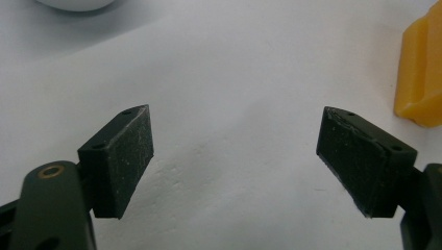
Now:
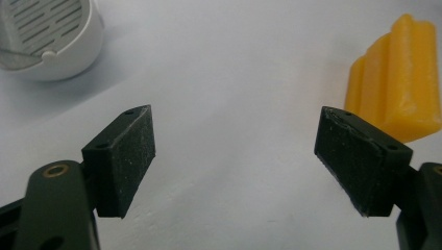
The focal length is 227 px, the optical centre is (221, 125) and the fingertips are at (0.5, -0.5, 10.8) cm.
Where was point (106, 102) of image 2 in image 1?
[127, 45]
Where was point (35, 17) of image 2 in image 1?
out of view
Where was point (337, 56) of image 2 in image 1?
[387, 19]
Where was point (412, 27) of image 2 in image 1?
out of view
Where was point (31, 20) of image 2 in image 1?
out of view
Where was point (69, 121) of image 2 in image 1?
[83, 61]
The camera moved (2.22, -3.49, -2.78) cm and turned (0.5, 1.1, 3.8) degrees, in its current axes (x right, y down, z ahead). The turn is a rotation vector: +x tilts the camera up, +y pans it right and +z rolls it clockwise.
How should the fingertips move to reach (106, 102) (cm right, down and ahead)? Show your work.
In image 1: (127, 45)
Lens distortion: small
Corrected for the turn = (127, 45) rotated by (-0.5, -1.1, -3.8) degrees = (117, 53)
Disparity in y = 53 - 102 = -49 px
Pixels from centre = 53 - 125 = -72 px
Depth = (focal length · move down - pixels from centre · move ahead) / disparity = (227 · (-3.49) - (-72) · (-2.78)) / (-49) = (-792.23 - 200.16) / (-49) = -992.39 / (-49) = 20.3 cm
Right of the camera = (x - centre x) · depth / focal length = (106 - 221) · 20.3 / 227 = -10.3 cm
Down from the camera = (y - centre y) · depth / focal length = (102 - 125) · 20.3 / 227 = -2.1 cm
Offset = (right, down, depth) - fingertips = (-10.3, -2.1, 20.3) - (0.5, -0.5, 10.8) = (-10.8, -1.6, 9.5) cm
Between the fingers? no
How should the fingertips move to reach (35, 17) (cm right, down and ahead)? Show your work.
In image 1: out of view, so can't triangulate
Depth ≈ 18.8 cm
Right of the camera = (x - centre x) · depth / focal length = (35 - 221) · 18.8 / 227 = -15.4 cm
Down from the camera = (y - centre y) · depth / focal length = (17 - 125) · 18.8 / 227 = -8.9 cm
Offset = (right, down, depth) - fingertips = (-15.4, -8.9, 18.8) - (0.5, -0.5, 10.8) = (-15.9, -8.4, 8.0) cm
Between the fingers? no
